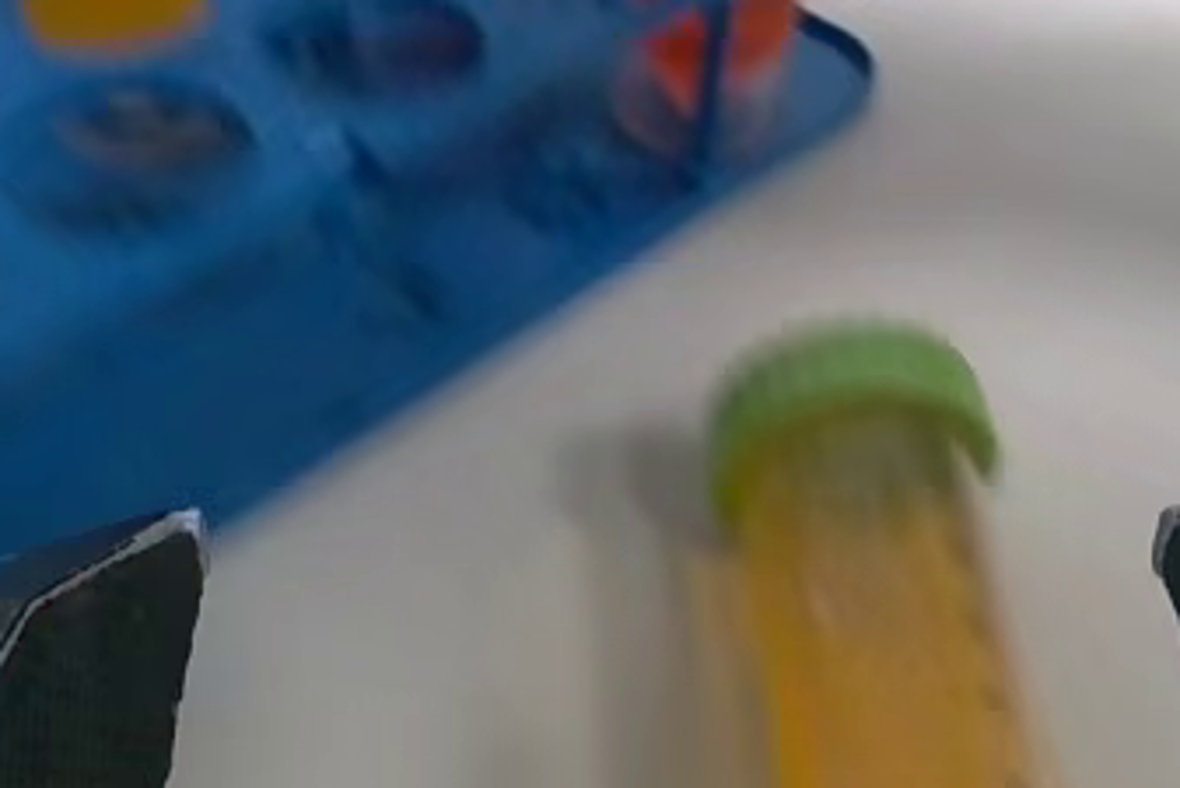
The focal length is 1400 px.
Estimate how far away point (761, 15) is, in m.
0.212
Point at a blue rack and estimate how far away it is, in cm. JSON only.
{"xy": [1, 362], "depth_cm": 13.3}
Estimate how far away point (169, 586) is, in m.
0.091
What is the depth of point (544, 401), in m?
0.194
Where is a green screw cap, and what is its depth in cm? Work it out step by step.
Position in the image: (863, 362)
Edges: (714, 434), (979, 387)
Apparent span = √((979 − 714)² + (434 − 387)²) = 269 px
True span ≈ 3.1 cm
Depth = focal length × true span ÷ apparent span = 1400 × 3.1 ÷ 269 = 16.1 cm
